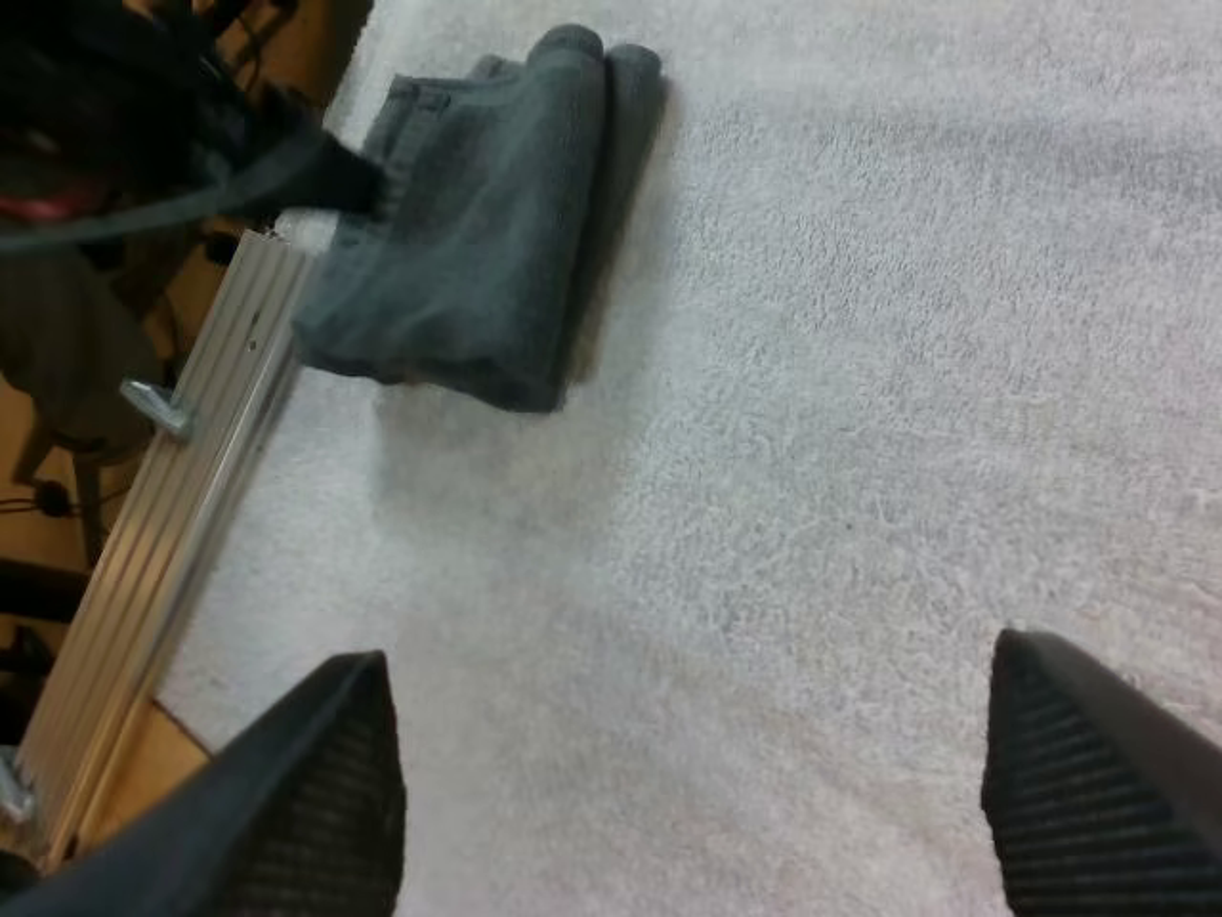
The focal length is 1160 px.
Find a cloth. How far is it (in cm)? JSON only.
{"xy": [461, 287], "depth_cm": 50.7}
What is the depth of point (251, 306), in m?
0.66
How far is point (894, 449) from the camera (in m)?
0.40
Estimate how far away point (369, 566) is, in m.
0.55
